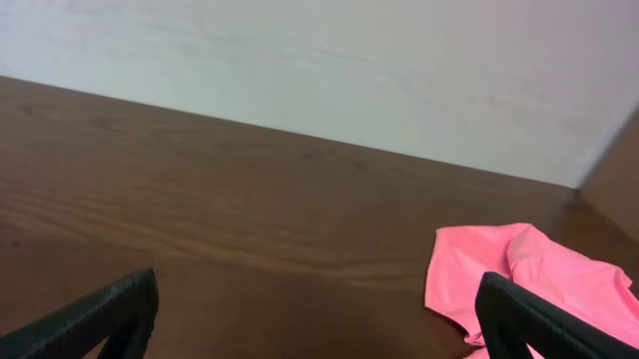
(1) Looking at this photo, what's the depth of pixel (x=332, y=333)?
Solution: Around 27.3 centimetres.
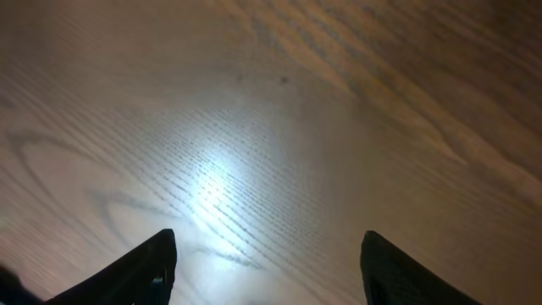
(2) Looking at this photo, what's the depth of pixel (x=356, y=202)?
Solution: Around 23.8 centimetres.
